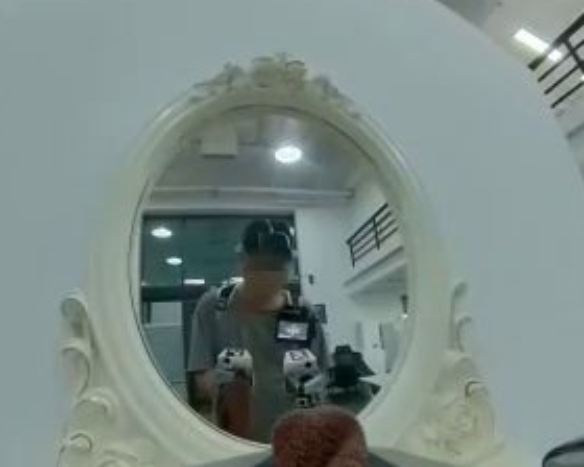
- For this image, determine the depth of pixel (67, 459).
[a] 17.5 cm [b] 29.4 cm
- [b] 29.4 cm
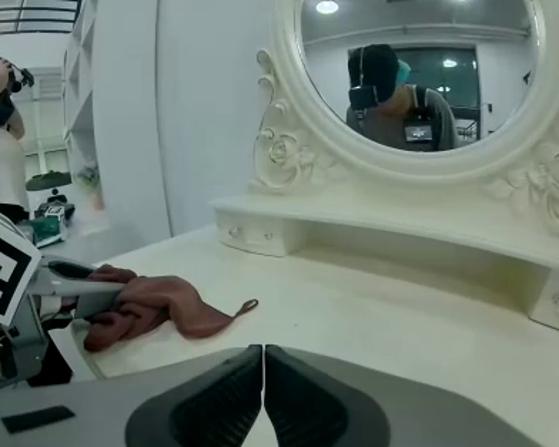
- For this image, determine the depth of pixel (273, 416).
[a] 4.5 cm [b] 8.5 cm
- [b] 8.5 cm
